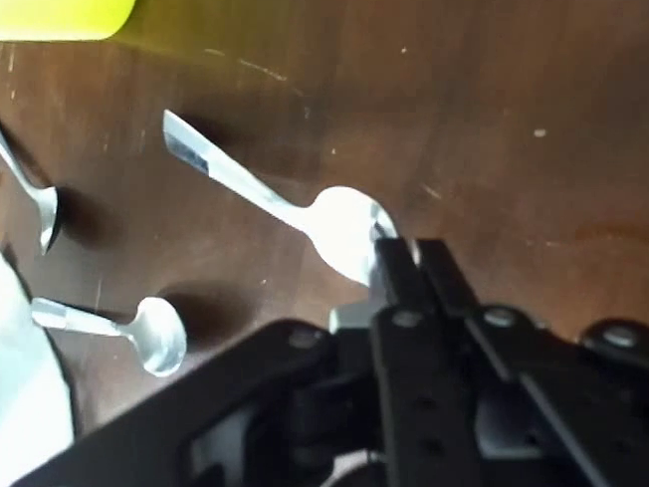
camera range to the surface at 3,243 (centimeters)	43.9
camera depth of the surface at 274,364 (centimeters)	11.4
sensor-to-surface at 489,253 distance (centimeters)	22.3
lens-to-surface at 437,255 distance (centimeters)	15.9
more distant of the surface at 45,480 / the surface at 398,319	surface at 398,319
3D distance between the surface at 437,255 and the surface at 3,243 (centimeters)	35.7
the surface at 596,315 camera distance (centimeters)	20.4
